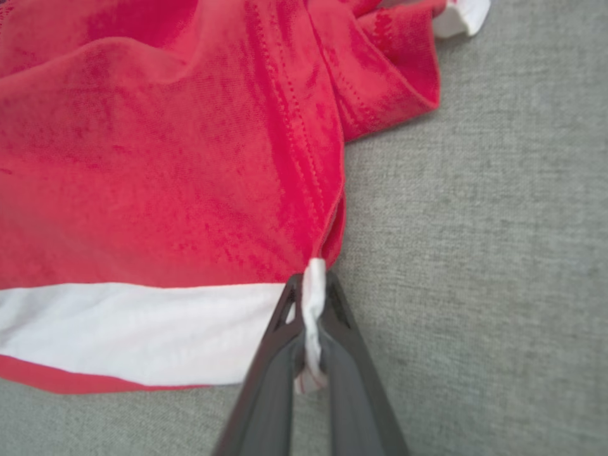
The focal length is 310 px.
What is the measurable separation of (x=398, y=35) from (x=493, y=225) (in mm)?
57

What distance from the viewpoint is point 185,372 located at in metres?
0.099

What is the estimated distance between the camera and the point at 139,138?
106mm

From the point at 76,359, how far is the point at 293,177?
0.360 feet

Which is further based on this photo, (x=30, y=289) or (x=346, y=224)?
(x=30, y=289)

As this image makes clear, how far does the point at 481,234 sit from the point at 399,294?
2.6cm

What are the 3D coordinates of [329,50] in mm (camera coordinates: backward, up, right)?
(-99, 54, 8)

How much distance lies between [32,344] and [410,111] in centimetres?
16.9

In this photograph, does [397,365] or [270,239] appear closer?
[397,365]

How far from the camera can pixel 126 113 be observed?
104mm

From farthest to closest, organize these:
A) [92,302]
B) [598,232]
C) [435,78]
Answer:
[92,302], [435,78], [598,232]

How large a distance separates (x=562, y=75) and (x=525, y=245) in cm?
5.0

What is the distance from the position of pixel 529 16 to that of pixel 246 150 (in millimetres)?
95

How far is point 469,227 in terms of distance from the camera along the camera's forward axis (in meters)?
0.081

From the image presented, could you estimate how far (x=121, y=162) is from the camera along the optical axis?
108 millimetres

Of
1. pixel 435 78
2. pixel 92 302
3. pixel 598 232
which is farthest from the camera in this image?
pixel 92 302

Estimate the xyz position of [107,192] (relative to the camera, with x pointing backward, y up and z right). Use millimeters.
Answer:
(-109, 12, -68)

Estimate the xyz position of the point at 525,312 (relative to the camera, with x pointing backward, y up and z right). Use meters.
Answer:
(-0.070, -0.020, 0.052)

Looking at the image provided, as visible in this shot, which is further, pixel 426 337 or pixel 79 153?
pixel 79 153

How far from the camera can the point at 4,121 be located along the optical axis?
0.106 m

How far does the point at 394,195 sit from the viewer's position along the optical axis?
9.0 cm

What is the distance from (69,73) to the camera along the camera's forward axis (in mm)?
100

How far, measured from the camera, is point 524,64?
91 mm
